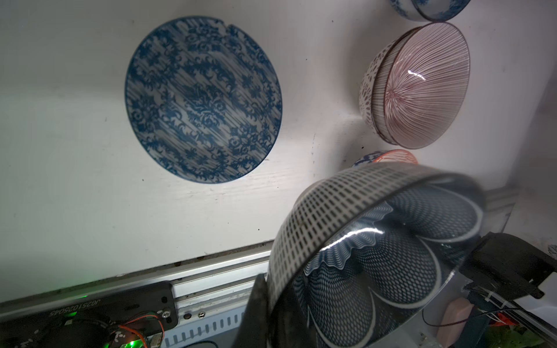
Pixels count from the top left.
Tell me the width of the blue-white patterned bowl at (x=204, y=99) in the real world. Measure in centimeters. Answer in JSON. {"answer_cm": 11.6}
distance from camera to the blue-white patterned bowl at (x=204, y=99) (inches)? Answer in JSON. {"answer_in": 7.6}
